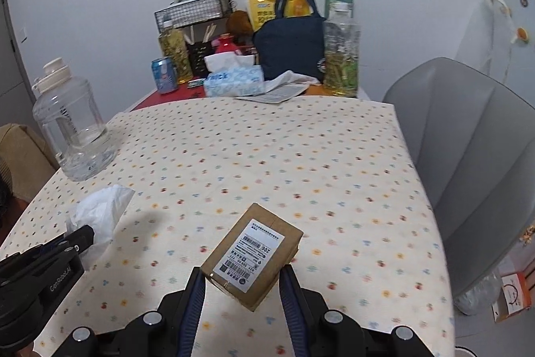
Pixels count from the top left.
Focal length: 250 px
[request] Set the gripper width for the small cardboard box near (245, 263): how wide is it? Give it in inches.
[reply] About 1.3 inches
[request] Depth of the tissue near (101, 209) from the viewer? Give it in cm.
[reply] About 19.6 centimetres
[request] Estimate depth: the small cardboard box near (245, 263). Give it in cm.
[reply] About 11.6 centimetres
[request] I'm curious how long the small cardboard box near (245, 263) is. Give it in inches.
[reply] About 1.8 inches
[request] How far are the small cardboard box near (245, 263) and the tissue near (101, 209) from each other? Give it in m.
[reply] About 0.152 metres
